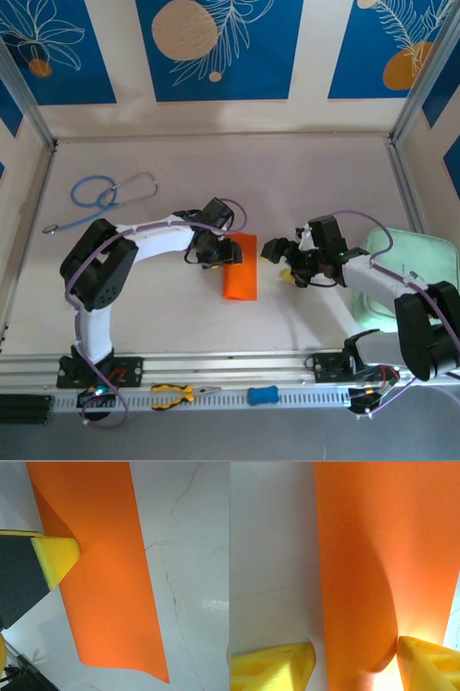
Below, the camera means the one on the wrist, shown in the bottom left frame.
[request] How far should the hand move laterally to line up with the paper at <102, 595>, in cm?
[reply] Probably 1 cm left.
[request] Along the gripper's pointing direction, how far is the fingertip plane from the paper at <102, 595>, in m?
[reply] 0.09 m in the pointing direction.
